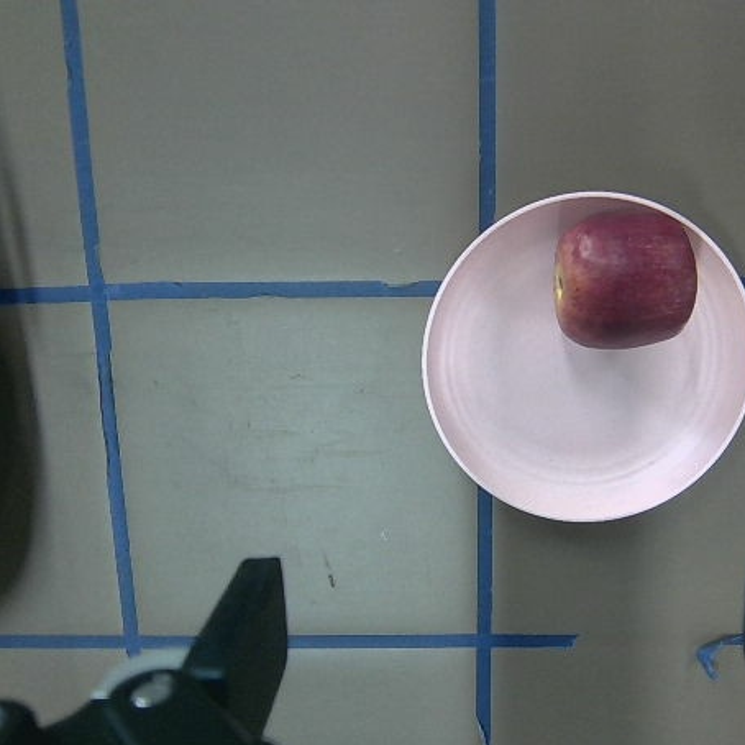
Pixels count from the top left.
Side to side, the width of the apple at pixel <626, 266> is about 2.8 in.
The apple at pixel <626, 266> has a depth from the camera of 15.2 in.
